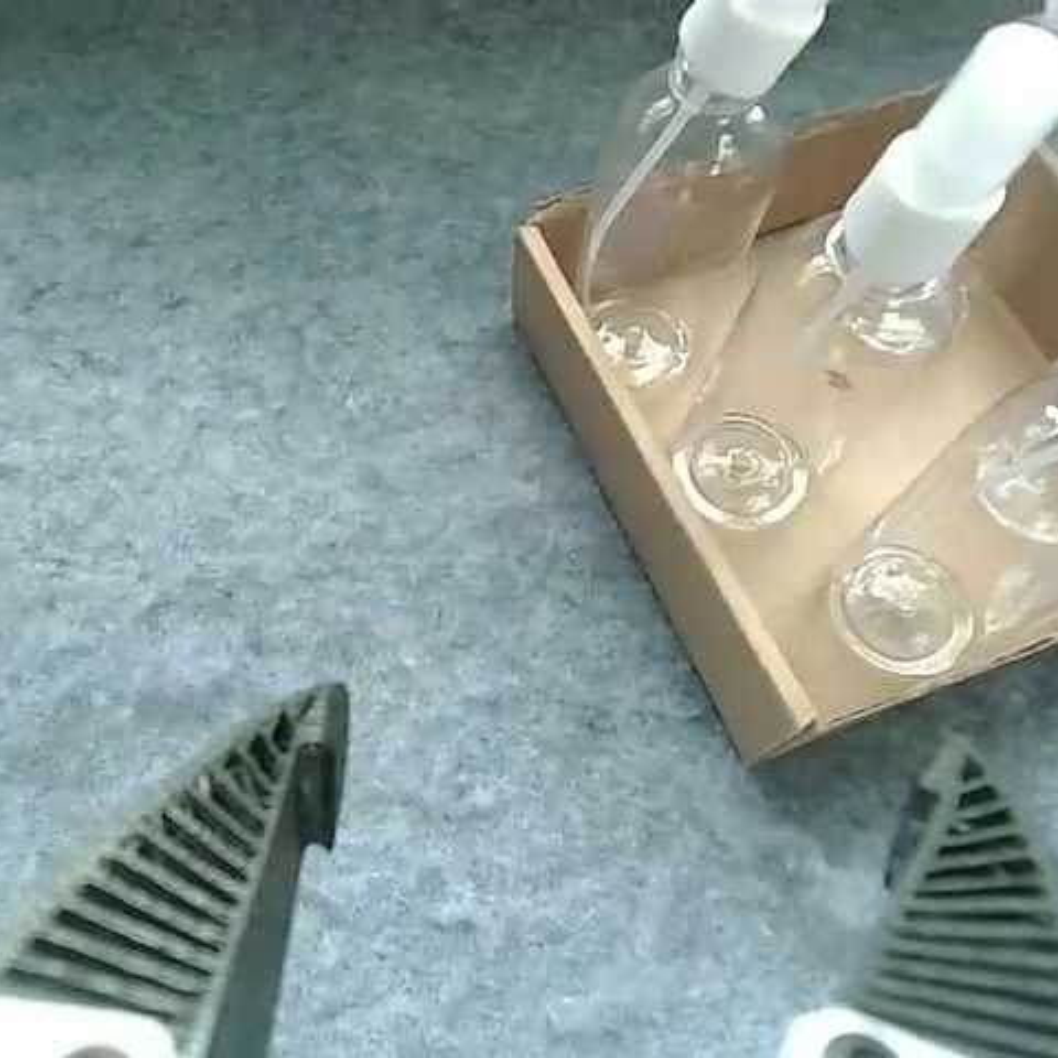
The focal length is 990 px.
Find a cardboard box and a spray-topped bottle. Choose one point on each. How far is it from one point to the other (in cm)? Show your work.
Cardboard box: pixel (781, 693), depth: about 22.0 cm
Spray-topped bottle: pixel (995, 541), depth: about 21.6 cm
Offset across the image: about 5.6 cm
Depth offset = 22.0 - 21.6 = 0.4 cm
Distance = sqrt(offset across the image^2 + depth offset^2) = sqrt(5.6^2 + 0.4^2) = 5.6 cm
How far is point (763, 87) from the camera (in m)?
0.209
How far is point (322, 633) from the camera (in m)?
0.271
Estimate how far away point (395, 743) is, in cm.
25.9
